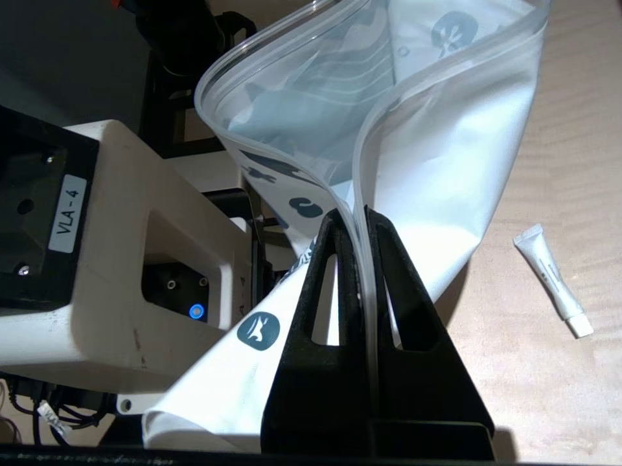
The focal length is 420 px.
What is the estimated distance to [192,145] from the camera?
515mm

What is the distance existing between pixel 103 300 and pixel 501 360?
0.767ft

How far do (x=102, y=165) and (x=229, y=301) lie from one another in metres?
0.195

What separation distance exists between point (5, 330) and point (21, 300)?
0.030 metres

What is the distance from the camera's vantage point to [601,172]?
27.9cm

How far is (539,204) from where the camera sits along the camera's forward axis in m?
0.283

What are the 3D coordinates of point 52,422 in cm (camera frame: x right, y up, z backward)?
(-25.9, -18.9, -42.0)

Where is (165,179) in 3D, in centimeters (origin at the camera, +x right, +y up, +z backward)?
(-10.2, 3.8, -29.5)

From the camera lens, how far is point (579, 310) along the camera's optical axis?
24.4 cm

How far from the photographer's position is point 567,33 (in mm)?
322

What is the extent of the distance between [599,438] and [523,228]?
0.131 m

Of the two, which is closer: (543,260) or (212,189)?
(543,260)

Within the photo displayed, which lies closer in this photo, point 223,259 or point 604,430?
point 604,430

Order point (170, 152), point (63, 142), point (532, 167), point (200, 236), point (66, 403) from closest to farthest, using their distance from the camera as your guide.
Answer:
point (63, 142)
point (532, 167)
point (200, 236)
point (66, 403)
point (170, 152)

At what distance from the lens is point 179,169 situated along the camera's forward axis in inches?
19.67

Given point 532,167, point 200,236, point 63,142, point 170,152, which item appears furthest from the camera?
point 170,152

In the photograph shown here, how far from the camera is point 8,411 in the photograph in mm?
1270

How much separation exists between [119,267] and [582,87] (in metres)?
0.341

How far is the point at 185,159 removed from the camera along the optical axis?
503mm

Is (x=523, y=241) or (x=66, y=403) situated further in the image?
(x=66, y=403)

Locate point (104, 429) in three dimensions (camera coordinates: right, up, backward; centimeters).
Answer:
(-21.3, -20.3, -43.4)

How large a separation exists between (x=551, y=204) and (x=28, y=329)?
31.6cm

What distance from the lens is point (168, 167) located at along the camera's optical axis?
301 millimetres
